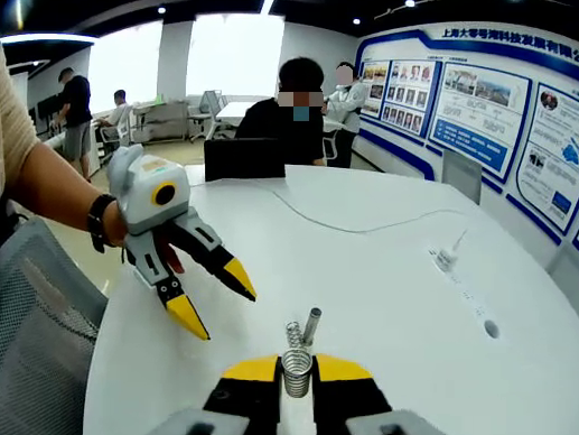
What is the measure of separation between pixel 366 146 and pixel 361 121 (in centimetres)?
51.7

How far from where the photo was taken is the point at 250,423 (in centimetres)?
4.7

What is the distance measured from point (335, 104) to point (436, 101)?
124.3cm

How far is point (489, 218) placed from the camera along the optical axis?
2.335ft

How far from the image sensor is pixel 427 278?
361mm

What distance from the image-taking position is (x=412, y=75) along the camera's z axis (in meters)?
2.436

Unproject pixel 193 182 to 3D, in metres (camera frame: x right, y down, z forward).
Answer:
(-0.258, -0.100, 0.597)

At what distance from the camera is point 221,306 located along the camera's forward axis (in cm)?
27.6

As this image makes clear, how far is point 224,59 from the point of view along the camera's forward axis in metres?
3.469

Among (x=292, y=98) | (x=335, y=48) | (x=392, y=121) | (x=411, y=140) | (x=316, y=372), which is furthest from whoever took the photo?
(x=335, y=48)

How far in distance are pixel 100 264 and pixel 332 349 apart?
5.950ft

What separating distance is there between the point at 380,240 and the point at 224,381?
434 millimetres

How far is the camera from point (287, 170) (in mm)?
726

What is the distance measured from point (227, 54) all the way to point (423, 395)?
4714mm

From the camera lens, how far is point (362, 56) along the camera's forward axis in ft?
11.775

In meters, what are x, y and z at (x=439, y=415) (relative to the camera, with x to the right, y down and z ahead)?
(0.170, 0.217, 0.153)

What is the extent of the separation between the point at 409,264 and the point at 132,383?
463mm

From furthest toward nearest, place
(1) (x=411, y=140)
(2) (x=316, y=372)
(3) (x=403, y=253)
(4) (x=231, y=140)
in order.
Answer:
1. (1) (x=411, y=140)
2. (4) (x=231, y=140)
3. (3) (x=403, y=253)
4. (2) (x=316, y=372)

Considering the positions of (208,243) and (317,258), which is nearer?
(208,243)

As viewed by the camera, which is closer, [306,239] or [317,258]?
[317,258]

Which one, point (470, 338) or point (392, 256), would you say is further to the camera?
point (392, 256)

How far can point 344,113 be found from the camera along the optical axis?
220.4cm

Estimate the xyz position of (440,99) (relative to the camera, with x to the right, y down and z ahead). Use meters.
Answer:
(1.688, -1.419, 2.056)
